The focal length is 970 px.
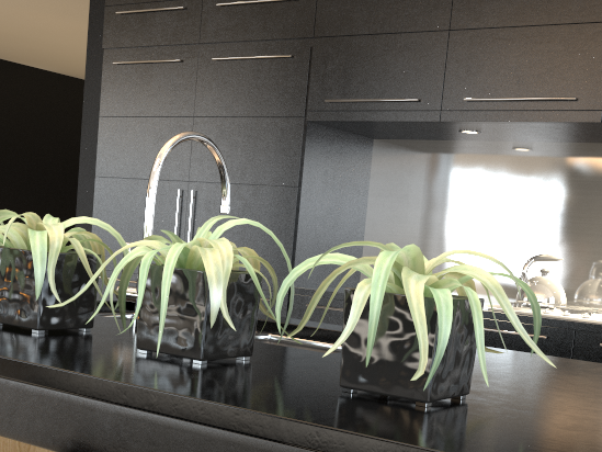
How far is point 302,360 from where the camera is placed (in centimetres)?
168

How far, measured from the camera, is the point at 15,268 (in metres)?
1.74

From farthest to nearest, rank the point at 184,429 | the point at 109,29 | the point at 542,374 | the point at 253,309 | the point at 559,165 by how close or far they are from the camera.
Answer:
the point at 109,29 → the point at 559,165 → the point at 542,374 → the point at 253,309 → the point at 184,429

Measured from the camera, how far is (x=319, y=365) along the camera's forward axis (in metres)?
1.63

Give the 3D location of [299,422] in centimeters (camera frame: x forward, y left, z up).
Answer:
(111, 0, -23)

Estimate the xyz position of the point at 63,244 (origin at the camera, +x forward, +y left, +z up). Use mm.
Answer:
(1796, 443, -33)

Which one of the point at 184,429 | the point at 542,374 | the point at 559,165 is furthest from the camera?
the point at 559,165

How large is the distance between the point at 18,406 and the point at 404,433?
605 mm

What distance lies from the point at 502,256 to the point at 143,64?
222 centimetres

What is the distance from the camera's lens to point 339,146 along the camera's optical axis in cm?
514

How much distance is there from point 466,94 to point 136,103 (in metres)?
1.97

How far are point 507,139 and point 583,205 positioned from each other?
50cm

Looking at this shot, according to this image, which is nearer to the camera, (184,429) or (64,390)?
(184,429)

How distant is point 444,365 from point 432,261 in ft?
0.51

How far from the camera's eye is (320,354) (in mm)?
1784

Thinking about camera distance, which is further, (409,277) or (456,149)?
(456,149)

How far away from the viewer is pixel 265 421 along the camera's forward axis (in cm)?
114

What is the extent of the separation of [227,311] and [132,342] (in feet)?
1.05

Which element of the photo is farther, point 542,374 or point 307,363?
point 542,374

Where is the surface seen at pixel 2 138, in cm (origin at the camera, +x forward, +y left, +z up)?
(953, 292, 85)

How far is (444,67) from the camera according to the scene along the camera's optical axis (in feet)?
14.7

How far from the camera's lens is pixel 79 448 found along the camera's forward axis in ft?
4.29

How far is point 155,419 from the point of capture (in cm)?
123
